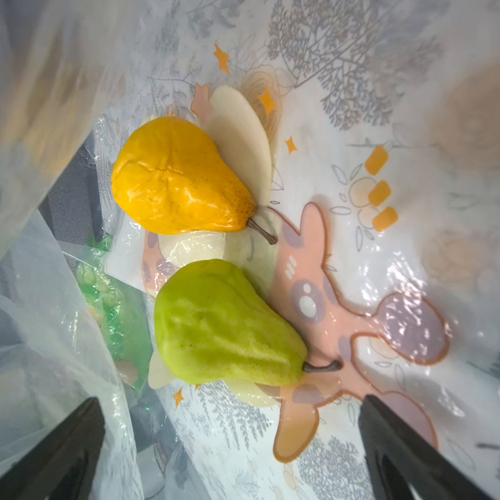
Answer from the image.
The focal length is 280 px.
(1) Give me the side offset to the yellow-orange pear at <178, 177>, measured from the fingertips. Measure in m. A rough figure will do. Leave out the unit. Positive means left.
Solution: +0.03
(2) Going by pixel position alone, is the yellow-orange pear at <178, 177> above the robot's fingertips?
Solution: yes
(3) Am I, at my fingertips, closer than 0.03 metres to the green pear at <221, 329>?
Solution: no
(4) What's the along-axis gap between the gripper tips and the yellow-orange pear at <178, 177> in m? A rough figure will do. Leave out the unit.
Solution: 0.09
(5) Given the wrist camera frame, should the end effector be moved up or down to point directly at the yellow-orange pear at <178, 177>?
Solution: up
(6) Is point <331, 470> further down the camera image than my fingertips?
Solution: yes
